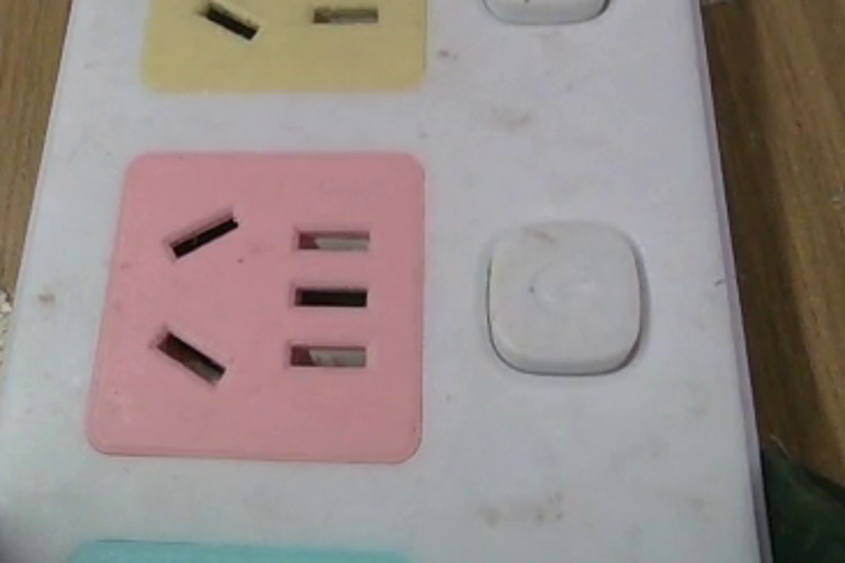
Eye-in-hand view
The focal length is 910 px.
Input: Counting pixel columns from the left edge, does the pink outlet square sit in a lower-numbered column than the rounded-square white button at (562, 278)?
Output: Yes.
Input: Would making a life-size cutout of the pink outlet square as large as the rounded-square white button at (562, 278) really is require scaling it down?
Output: Yes.
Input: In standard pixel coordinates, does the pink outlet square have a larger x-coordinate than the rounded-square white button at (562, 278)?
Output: No.
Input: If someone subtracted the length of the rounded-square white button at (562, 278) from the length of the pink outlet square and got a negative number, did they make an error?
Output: Yes.
